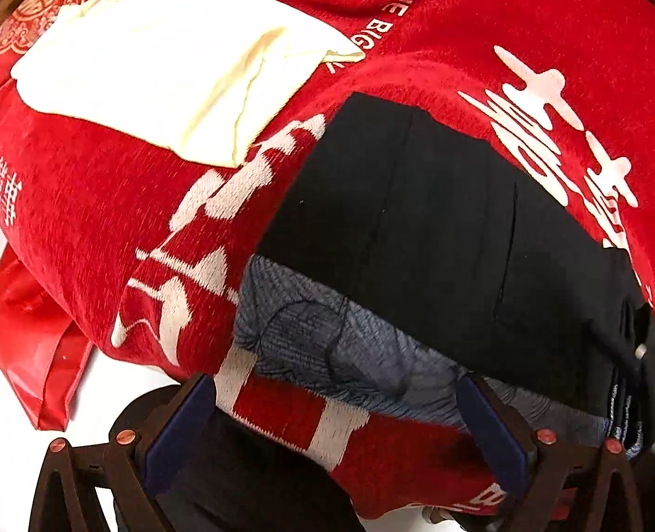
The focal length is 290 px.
[request] Where along the depth axis is point (434, 234), counting from the camera in inches?
[reply] 5 inches.
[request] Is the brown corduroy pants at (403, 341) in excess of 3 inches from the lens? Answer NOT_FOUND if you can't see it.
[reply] NOT_FOUND
[request] Point to the black folded pants. Answer NOT_FOUND if you can't see it.
[reply] (435, 235)
[request] dist point (354, 406) to point (312, 313) in inches?
[reply] 2 inches.
